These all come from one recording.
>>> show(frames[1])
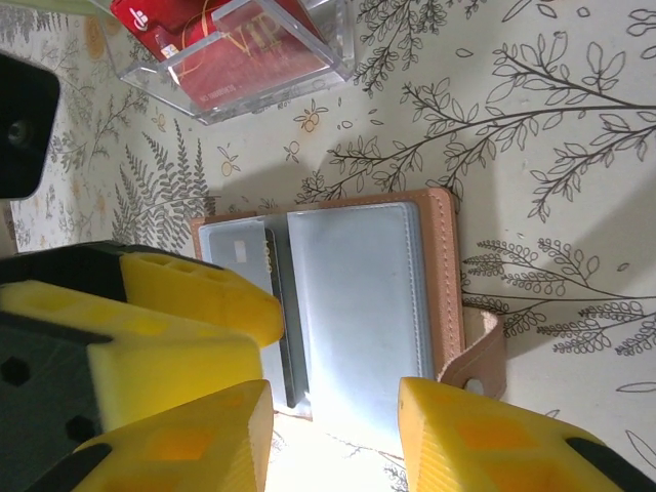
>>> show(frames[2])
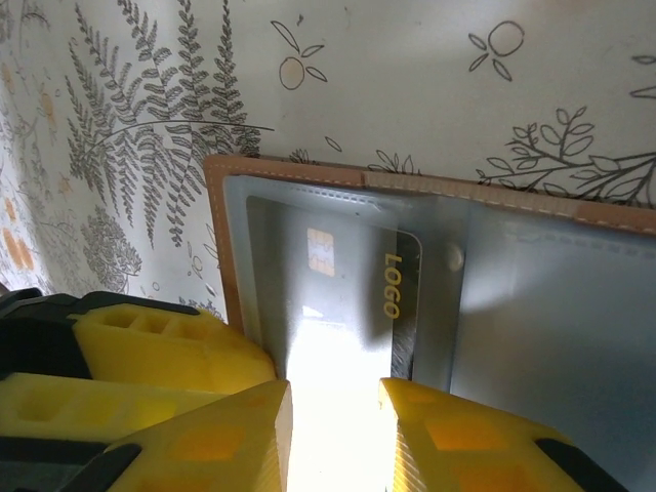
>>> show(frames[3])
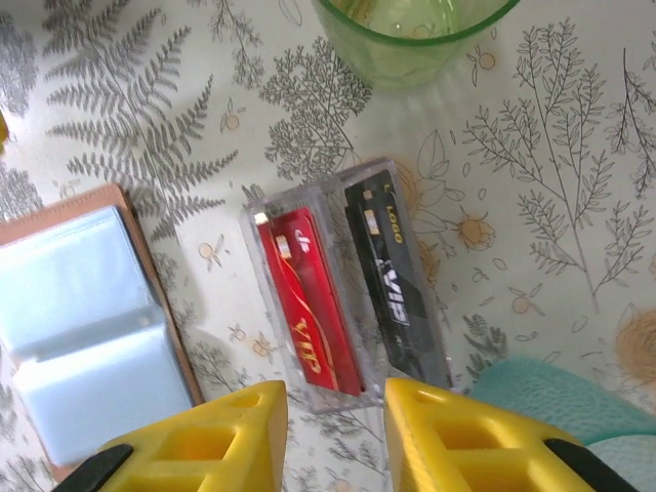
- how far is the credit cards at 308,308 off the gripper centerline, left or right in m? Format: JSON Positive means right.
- {"right_m": -0.011}
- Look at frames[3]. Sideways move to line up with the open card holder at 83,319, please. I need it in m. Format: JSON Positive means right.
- {"right_m": -0.141}
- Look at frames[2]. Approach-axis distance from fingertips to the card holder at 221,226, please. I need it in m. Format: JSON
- {"result_m": 0.052}
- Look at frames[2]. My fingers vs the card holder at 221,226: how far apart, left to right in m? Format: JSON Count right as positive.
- {"right_m": -0.037}
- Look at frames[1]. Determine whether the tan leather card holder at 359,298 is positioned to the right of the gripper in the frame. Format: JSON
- {"result": true}
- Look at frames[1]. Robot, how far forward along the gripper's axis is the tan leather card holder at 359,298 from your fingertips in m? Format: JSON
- {"result_m": 0.061}
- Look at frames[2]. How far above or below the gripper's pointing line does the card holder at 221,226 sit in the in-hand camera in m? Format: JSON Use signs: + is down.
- {"down_m": -0.022}
